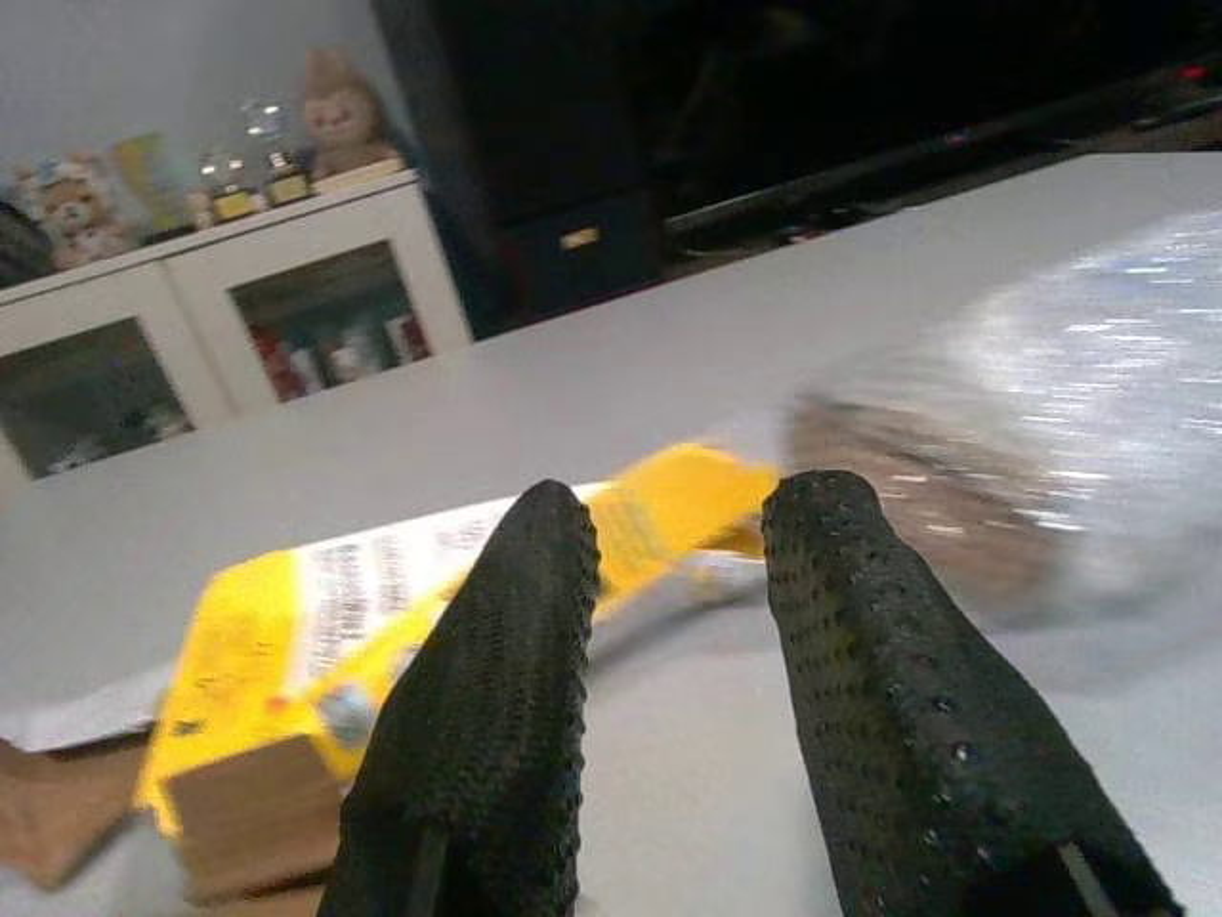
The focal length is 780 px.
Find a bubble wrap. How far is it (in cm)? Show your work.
Position in the image: (1083, 373)
Opposite edges: (1012, 287), (1167, 585)
Span in pixels = √((1167 - 1012)² + (585 - 287)²) = 336 px
Actual span ≈ 10.4 cm
Depth = focal length × actual span / span in pixels = 780 × 10.4 / 336 = 24.1 cm
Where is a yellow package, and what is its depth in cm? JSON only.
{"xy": [302, 639], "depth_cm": 27.4}
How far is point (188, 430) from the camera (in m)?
1.164
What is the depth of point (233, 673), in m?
0.264
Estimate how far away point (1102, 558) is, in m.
0.218
